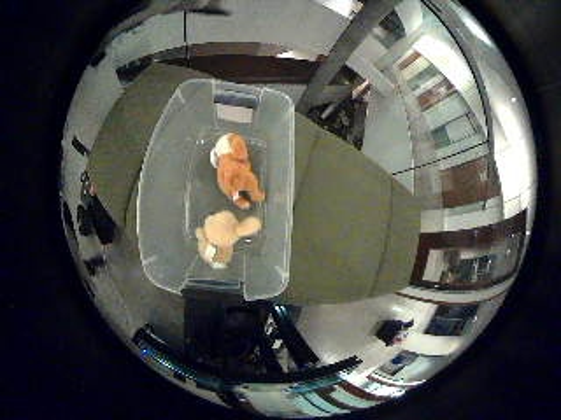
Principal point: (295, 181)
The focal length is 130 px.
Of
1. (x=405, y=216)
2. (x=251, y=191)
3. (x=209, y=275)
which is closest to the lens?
(x=209, y=275)

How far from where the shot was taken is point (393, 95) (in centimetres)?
331.8

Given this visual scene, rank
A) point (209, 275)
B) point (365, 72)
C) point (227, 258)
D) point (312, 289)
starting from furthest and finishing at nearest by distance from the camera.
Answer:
point (365, 72)
point (312, 289)
point (227, 258)
point (209, 275)

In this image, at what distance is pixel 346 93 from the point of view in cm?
474.0

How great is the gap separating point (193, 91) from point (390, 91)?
228.06 inches

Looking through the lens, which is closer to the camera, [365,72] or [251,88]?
[251,88]

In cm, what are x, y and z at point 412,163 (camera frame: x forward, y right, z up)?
(202.1, 227.0, 30.7)

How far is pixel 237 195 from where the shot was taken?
32.9cm

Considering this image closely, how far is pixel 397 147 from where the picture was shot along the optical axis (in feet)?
8.38

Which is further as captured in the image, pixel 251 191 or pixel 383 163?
pixel 383 163

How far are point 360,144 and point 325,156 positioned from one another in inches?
166.74

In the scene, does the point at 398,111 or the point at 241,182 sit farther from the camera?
the point at 398,111

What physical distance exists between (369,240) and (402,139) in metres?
3.16

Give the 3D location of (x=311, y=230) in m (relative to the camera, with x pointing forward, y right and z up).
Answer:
(0.445, 0.051, -0.180)

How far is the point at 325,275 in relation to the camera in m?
0.42

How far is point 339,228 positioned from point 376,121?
4.60m

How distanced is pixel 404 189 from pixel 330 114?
4.91 meters

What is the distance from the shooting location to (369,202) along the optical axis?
22.95 inches

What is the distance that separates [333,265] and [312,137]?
0.53 metres

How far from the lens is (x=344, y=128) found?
485.7 cm

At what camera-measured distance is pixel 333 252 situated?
456 millimetres

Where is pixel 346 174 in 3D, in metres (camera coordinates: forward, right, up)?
(0.562, 0.220, 0.023)

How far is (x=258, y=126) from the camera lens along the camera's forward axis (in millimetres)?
392
